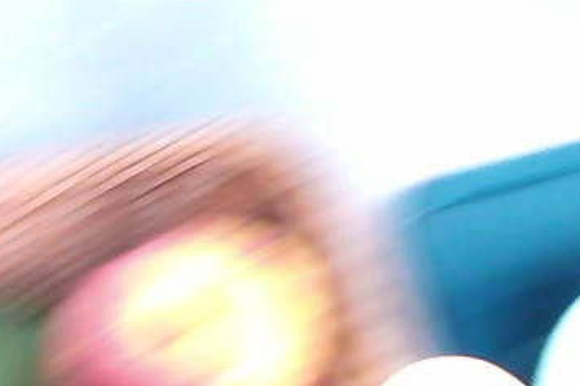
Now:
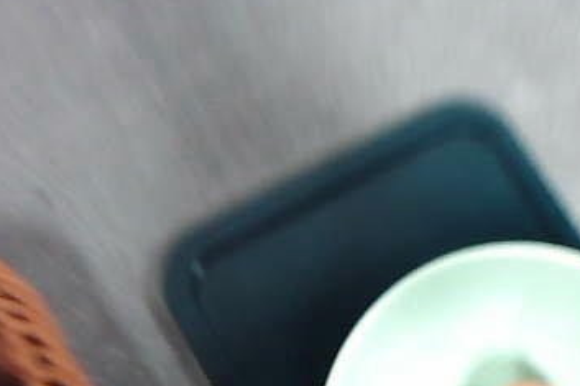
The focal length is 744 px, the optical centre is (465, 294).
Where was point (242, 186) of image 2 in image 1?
[455, 167]
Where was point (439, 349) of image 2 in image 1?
out of view
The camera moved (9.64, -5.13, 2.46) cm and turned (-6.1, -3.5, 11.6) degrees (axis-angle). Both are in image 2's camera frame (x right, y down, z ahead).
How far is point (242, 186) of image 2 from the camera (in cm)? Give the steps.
Same point in image 1: (455, 167)
Lens distortion: small
Without the rotation = (455, 167) rotated by (6.1, 3.5, -11.6) degrees = (466, 84)
Shift in x = 466 − 242 = 224 px
Pixels from centre = 466 − 465 = 1 px
Depth = (focal length × move right − pixels from centre × move ahead) ÷ shift = (744 × 9.64 − 1 × 2.46) ÷ 224 = (7172.16 − 2.46) ÷ 224 = 7169.7 ÷ 224 = 32.0 cm
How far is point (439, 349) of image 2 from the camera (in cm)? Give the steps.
Same point in image 1: out of view, so can't triangulate
Estimated depth ≈ 29.1 cm
